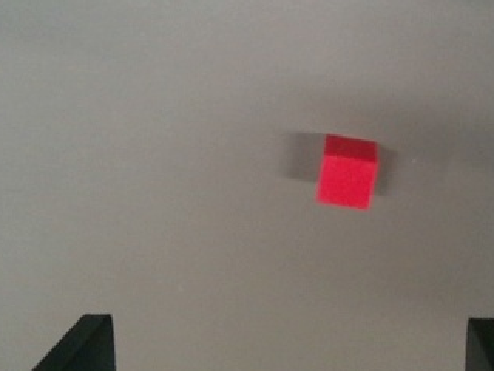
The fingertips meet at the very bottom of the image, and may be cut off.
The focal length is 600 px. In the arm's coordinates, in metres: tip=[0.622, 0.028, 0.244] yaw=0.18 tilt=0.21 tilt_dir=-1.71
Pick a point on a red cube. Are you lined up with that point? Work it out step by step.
Red cube: pixel (349, 167)
Spot straight below the gripper: (337, 117)
Offset right in the image ≈ 0.009 m
Offset up in the image ≈ -0.025 m
Image right, in the arm's axes = (cos(yaw), sin(yaw)) = (cos(0.18), sin(0.18)) = (0.984, 0.179)
Image up, in the arm's axes = (-sin(yaw), cos(yaw)) = (-0.179, 0.984)
Move = offset right × image right + offset up × image up = 0.009 × (0.984, 0.179) + (-0.025) × (-0.179, 0.984) = (0.013, -0.023) m
Goal = tip + move = (0.622, 0.028) + (0.013, -0.023) = (0.635, 0.005) m
Length of the move = √(0.013² + (-0.023)²) = 0.026 m
Lined up (within 0.02 m)? 0.026 ≥ 0.02, so no
